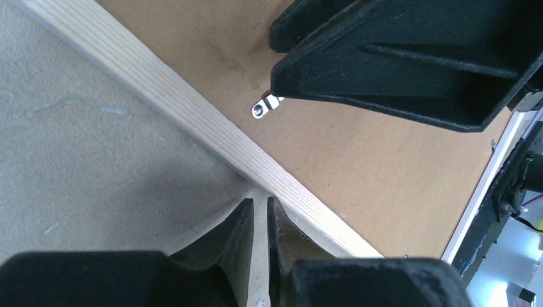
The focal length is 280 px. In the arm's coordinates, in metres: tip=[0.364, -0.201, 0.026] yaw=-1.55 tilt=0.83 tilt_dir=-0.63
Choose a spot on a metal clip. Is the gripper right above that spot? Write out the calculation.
Metal clip: at (266, 105)
Going straight down, the gripper lands at: (249, 195)
Error right in the image ≈ 0.004 m
Error up in the image ≈ 0.051 m
Image right, in the arm's axes = (cos(yaw), sin(yaw)) = (cos(-1.55), sin(-1.55)) = (0.021, -1.000)
Image up, in the arm's axes = (-sin(yaw), cos(yaw)) = (1.000, 0.021)
Move = error right × image right + error up × image up = 0.004 × (0.021, -1.000) + 0.051 × (1.000, 0.021) = (0.051, -0.003) m
Target = tip + move = (0.364, -0.201) + (0.051, -0.003) = (0.415, -0.204) m
Length of the move = √(0.051² + (-0.003)²) = 0.051 m
Lined up (within 0.02 m)? 0.051 ≥ 0.02, so no
